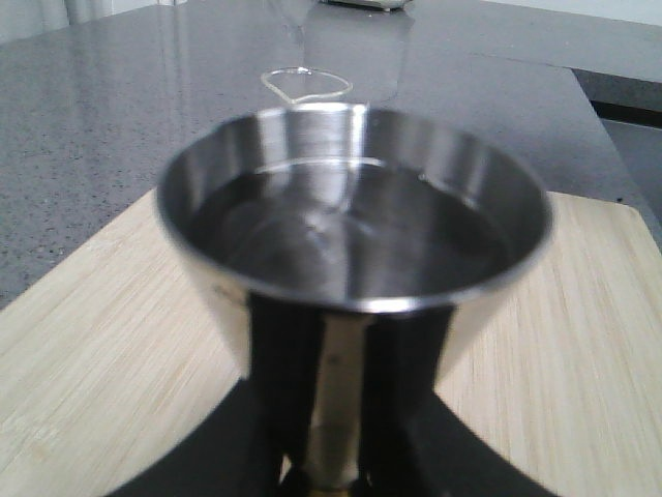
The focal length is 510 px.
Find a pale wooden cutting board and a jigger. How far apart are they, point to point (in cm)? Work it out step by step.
Pale wooden cutting board: pixel (116, 362), depth ≈ 18.4 cm
Jigger: pixel (353, 238), depth ≈ 9.8 cm
Difference in the image plane ≈ 9.3 cm
Depth difference = 18.4 - 9.8 = 8.6 cm
Distance = √(difference in the image plane² + depth difference²) = √(9.3² + 8.6²) = 12.7 cm
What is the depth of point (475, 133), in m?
0.47
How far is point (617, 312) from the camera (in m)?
0.23
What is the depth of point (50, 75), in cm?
48.2
